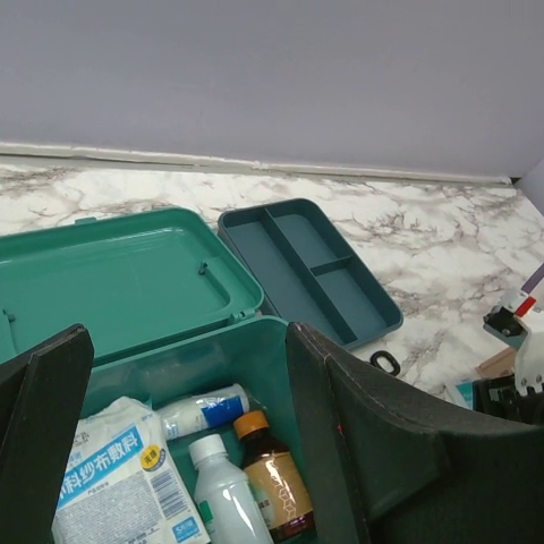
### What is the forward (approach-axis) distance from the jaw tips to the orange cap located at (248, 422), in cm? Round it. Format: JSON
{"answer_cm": 7}

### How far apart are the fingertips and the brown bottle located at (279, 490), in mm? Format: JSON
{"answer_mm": 251}

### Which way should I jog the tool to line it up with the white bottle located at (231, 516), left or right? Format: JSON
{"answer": "right"}

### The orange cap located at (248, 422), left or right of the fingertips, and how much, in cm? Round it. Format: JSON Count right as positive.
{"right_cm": 4}

